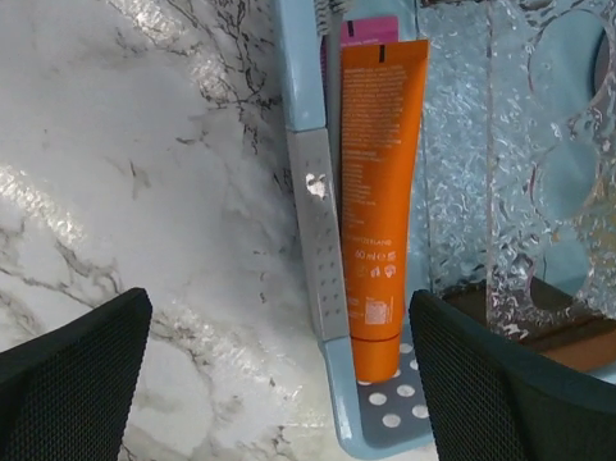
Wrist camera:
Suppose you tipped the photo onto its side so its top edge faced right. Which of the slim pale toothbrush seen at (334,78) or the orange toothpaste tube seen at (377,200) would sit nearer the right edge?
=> the slim pale toothbrush
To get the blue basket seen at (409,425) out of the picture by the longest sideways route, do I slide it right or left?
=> left
